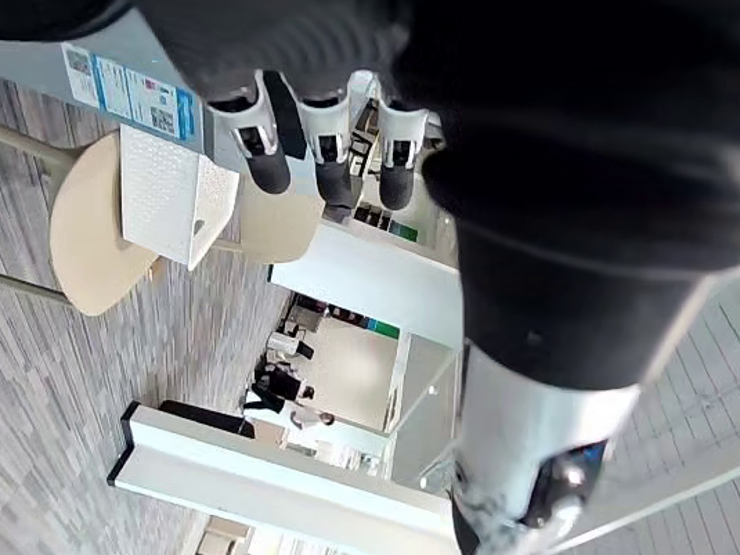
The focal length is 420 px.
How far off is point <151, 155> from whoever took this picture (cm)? approx. 74.9 centimeters
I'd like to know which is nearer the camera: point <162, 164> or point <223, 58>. point <223, 58>
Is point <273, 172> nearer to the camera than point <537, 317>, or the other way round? point <537, 317>
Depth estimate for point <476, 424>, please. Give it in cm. approx. 10.9 centimeters
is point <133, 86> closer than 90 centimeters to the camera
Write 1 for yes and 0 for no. 1
